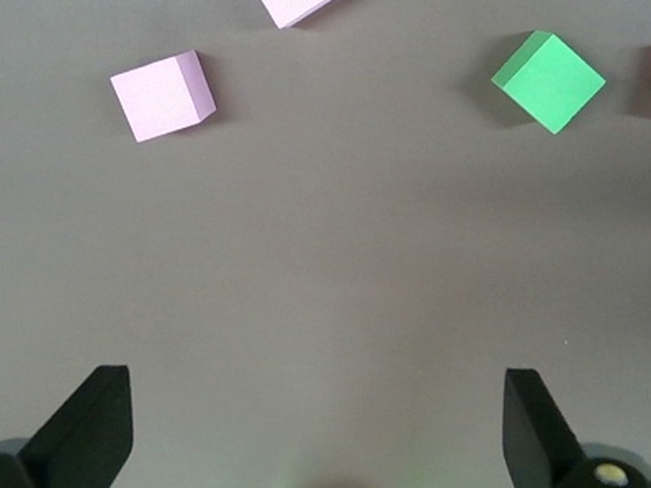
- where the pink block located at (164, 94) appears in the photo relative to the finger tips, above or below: above
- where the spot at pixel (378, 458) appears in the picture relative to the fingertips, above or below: below
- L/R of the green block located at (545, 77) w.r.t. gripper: right
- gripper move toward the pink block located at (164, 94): left: 0.154 m, then up: 0.090 m, then forward: 0.385 m
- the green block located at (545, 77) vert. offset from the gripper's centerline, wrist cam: up: 0.103 m
